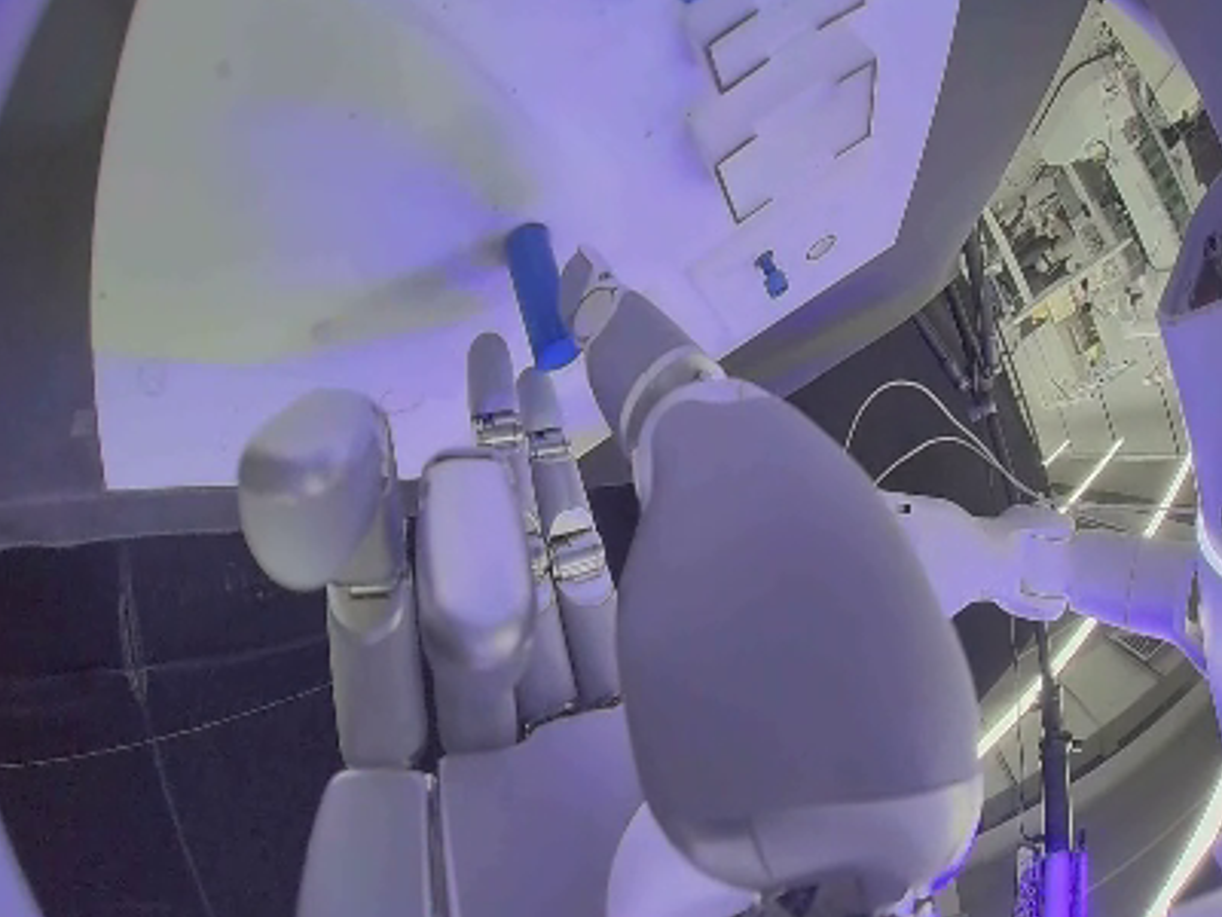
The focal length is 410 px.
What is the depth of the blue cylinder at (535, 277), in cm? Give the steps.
Real size ~ 4.4 cm
Endpoints: (522, 224), (558, 367)
Size in the image = sqrt((558 - 522)**2 + (367 - 224)**2) = 147 px
Distance from the camera = focal length * real size / size in the image = 410 * 4.4 / 147 = 12.3 cm
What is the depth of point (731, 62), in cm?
10.0
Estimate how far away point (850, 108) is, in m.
0.12
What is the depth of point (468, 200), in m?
0.12
